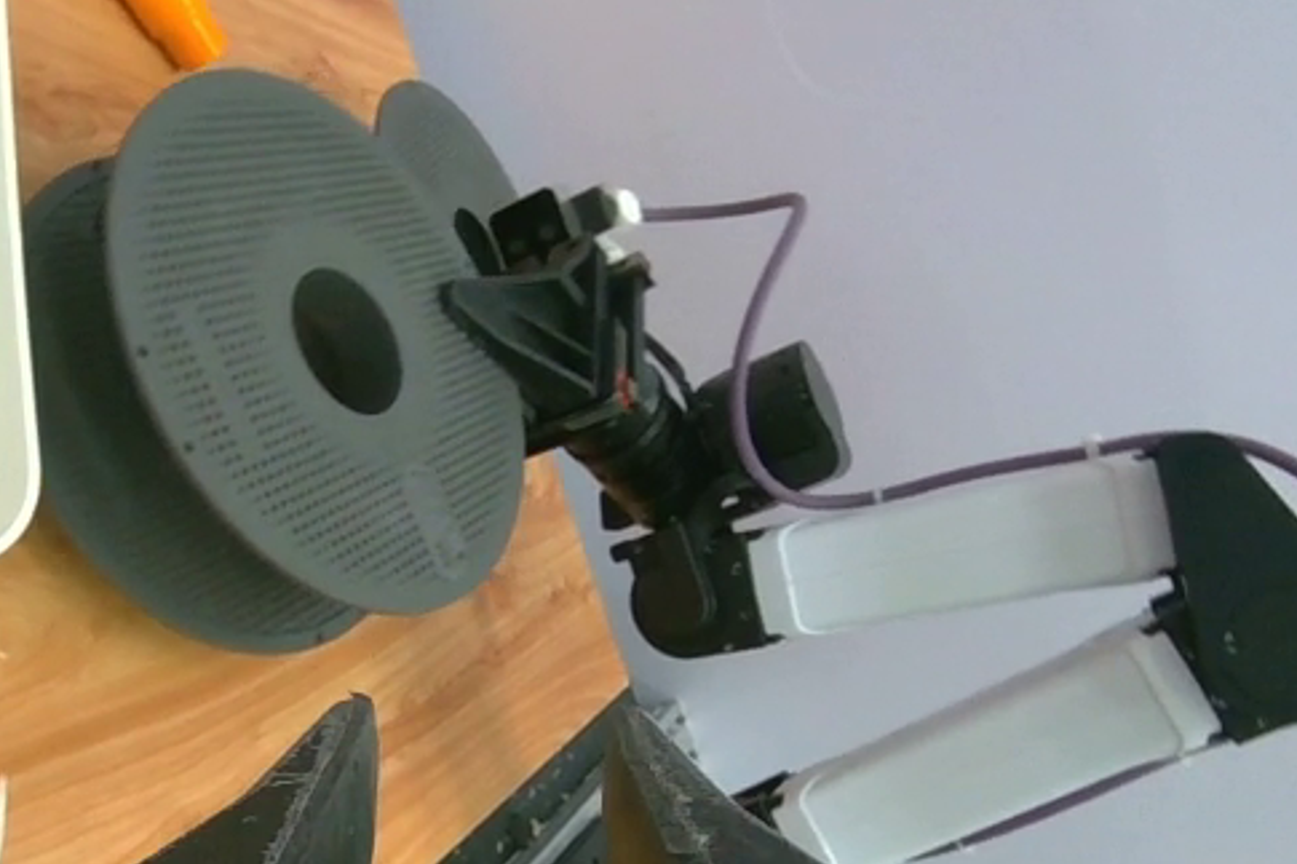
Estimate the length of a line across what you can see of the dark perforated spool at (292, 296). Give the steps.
Actual span ≈ 18.8 cm
Opposite edges: (212, 73), (406, 611)
Apparent span = √((406 - 212)² + (611 - 73)²) = 572 px
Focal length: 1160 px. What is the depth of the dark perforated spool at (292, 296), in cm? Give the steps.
Depth = focal length × actual span / apparent span = 1160 × 18.8 / 572 = 38.1 cm
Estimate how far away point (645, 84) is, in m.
0.841
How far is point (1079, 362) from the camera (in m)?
0.770
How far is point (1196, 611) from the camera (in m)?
0.471
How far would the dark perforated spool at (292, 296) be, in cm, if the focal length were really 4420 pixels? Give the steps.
Depth = focal length × actual span / apparent span = 4420 × 18.8 / 572 = 145.3 cm
